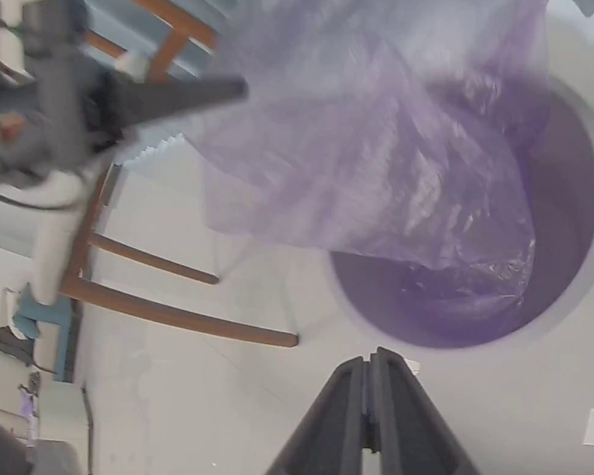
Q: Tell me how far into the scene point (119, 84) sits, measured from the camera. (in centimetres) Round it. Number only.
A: 15
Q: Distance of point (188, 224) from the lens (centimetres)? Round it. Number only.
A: 115
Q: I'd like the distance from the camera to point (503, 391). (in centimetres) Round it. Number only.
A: 31
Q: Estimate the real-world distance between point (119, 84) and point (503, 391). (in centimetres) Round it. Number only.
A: 46
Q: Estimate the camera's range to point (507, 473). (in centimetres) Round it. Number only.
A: 27
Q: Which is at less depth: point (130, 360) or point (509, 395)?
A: point (509, 395)
